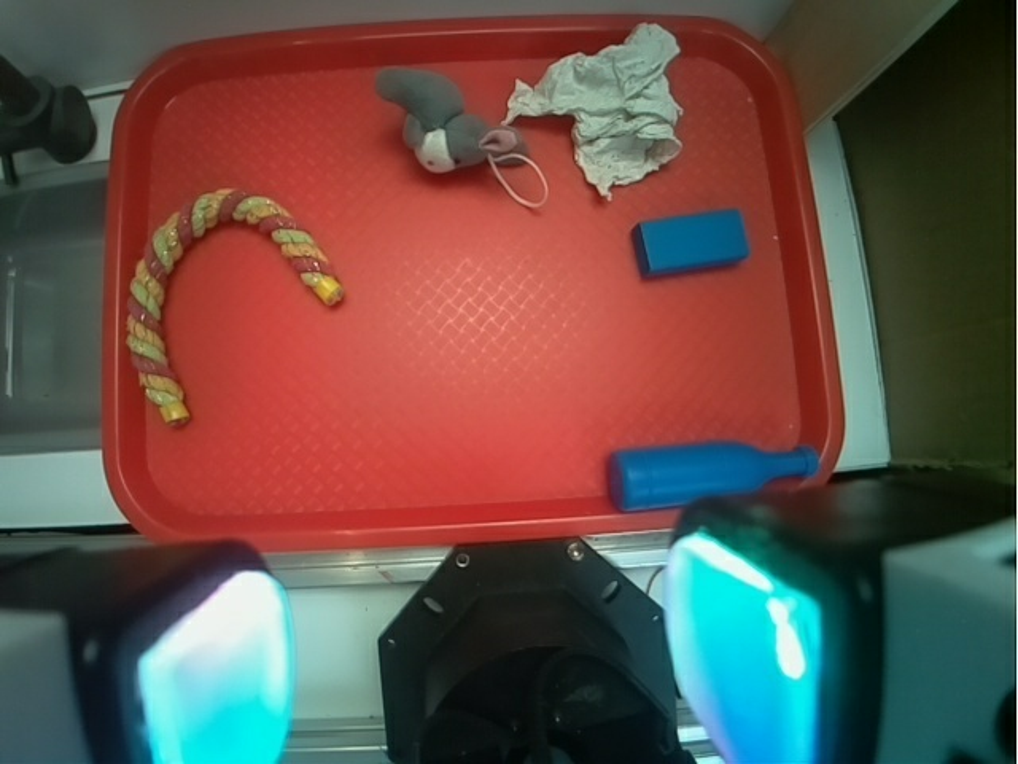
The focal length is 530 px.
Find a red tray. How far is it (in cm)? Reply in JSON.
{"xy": [463, 448], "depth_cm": 29.5}
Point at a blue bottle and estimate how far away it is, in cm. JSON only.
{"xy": [708, 471], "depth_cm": 26.5}
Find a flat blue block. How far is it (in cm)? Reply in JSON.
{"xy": [692, 242], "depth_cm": 29.5}
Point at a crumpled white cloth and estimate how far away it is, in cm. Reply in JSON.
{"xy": [619, 112], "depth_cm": 29.1}
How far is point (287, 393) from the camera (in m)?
0.29
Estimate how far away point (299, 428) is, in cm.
29.3
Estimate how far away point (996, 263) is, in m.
0.23
